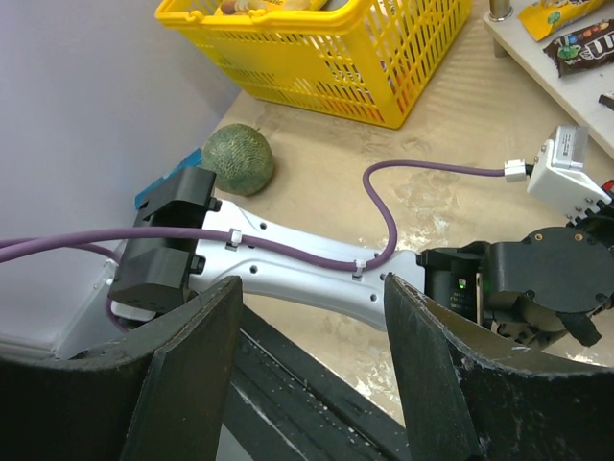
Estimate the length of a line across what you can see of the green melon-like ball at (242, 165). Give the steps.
Real span ≈ 11.9 cm
Opposite edges: (217, 130), (260, 189)
Span in the image = √((260 − 217)² + (189 − 130)²) = 73 px
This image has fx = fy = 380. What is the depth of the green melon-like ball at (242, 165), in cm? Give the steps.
Distance from the camera = focal length × real span / span in the image = 380 × 11.9 / 73 = 61.9 cm
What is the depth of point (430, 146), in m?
0.557
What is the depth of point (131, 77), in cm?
71.6
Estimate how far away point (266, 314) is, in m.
0.573
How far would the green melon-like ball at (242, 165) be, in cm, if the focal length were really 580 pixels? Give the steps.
Distance from the camera = focal length × real span / span in the image = 580 × 11.9 / 73 = 94.5 cm
